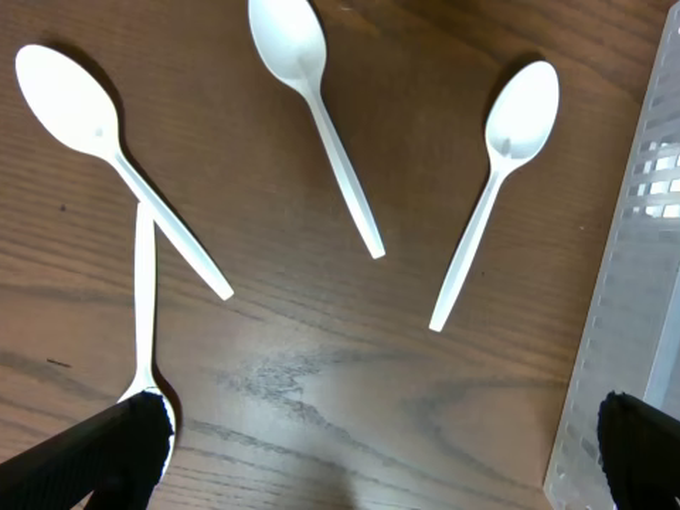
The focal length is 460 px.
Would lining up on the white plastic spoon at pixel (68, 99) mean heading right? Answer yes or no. No.
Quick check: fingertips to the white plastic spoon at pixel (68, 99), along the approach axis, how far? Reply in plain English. About 190 mm along the axis.
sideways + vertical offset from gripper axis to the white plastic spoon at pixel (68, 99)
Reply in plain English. Move 170 mm left and 39 mm up.
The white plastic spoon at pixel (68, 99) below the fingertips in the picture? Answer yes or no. No.
